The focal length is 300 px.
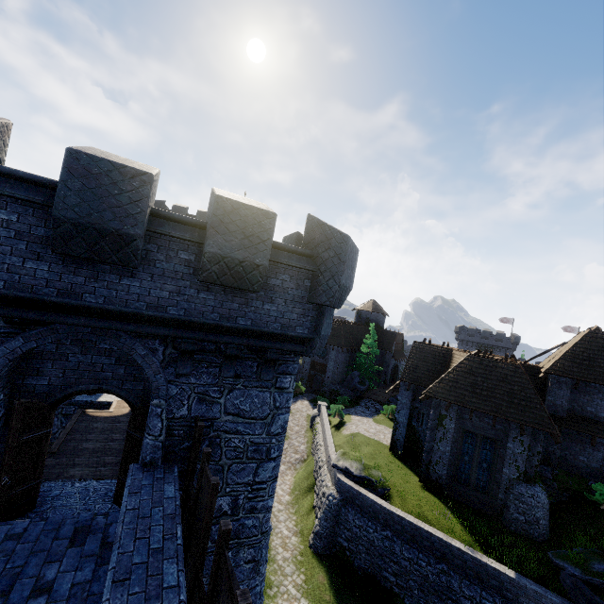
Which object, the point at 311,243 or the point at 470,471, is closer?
the point at 311,243

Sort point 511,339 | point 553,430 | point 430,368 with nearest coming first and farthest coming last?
point 553,430, point 430,368, point 511,339

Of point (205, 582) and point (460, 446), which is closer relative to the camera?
point (205, 582)

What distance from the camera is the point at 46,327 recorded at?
5883 millimetres

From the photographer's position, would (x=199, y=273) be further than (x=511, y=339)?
No

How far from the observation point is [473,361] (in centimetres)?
2056

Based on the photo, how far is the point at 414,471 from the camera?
21.8m

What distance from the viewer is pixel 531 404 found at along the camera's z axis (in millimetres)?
17656

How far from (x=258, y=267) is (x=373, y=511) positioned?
57.6 feet

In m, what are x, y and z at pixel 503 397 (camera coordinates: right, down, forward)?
(12.30, 5.85, 18.44)

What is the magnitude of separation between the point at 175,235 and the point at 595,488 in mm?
24455

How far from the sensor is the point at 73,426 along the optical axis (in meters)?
10.6

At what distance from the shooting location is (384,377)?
162 ft

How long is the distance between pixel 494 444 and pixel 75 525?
20802 mm

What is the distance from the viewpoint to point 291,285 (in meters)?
7.46

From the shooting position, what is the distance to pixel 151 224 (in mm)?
6098

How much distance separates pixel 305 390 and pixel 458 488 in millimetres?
25950

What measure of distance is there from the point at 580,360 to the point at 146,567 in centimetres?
2446

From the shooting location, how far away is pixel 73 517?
20.4 feet

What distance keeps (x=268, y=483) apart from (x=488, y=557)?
1376 cm

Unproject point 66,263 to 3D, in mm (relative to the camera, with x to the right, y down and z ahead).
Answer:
(-4367, -709, 5602)

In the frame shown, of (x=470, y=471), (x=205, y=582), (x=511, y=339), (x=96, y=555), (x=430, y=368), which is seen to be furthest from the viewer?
(x=511, y=339)

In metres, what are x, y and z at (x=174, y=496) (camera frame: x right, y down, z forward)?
(-2.48, 3.77, 5.85)
